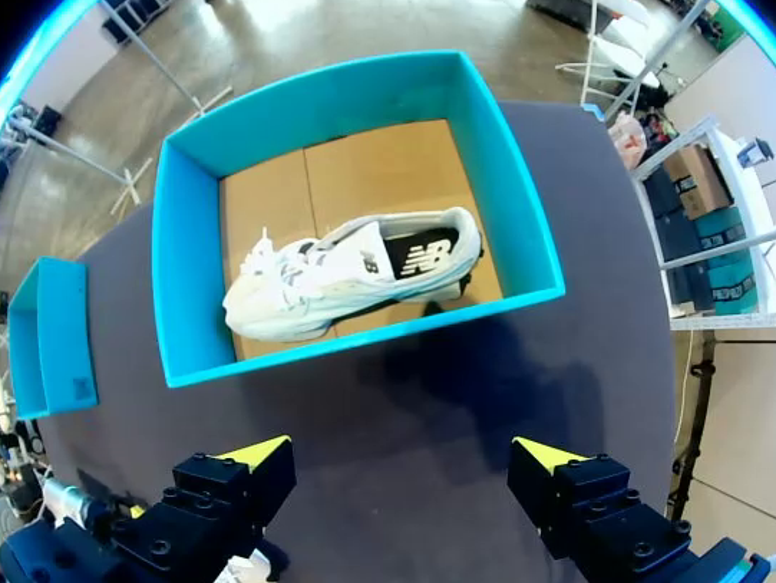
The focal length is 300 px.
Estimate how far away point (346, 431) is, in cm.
36.2
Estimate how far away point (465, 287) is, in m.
0.356
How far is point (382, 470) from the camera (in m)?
0.362
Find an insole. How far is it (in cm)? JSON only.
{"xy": [416, 253], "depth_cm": 31.7}
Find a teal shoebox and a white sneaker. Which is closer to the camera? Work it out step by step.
Teal shoebox: at (314, 108), depth ≈ 28.4 cm
White sneaker: at (377, 260), depth ≈ 25.2 cm
Depths: 25.2 < 28.4
Answer: white sneaker
